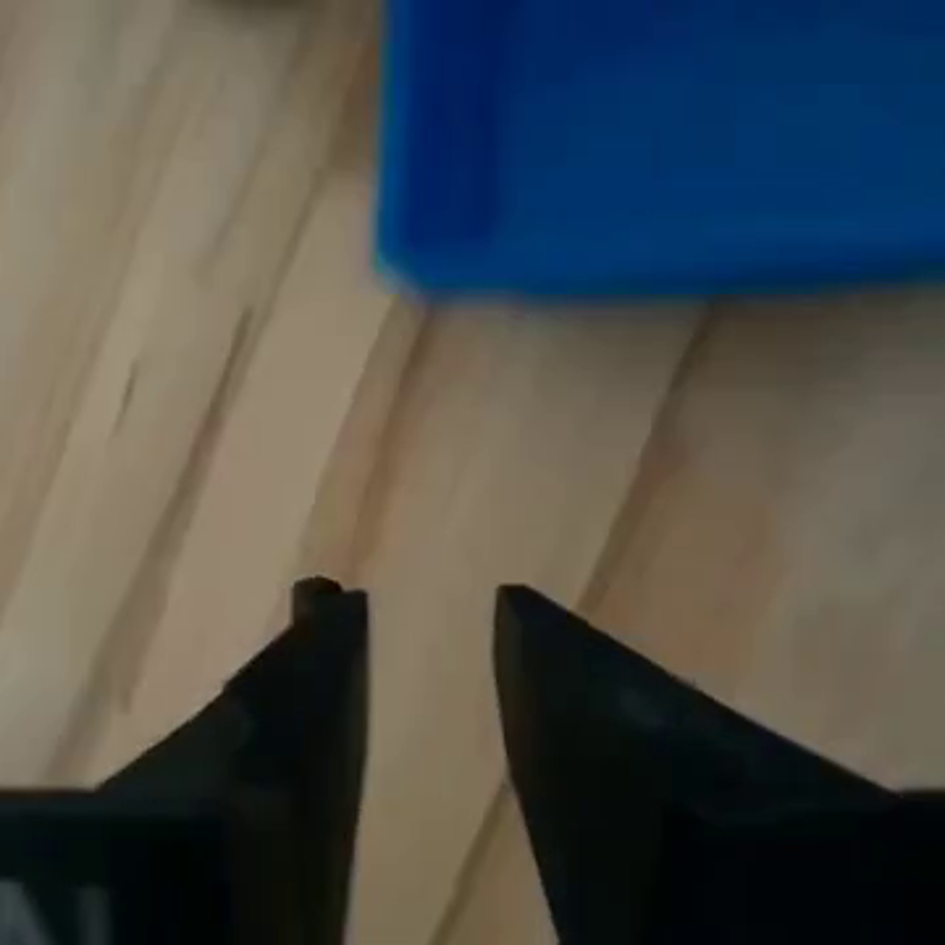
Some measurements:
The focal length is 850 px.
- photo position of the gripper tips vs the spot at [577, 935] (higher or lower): higher
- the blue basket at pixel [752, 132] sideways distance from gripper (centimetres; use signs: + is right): 10
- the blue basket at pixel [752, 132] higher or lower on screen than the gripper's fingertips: higher
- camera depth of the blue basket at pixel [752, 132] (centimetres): 23
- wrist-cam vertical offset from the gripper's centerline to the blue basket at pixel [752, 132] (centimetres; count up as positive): 7
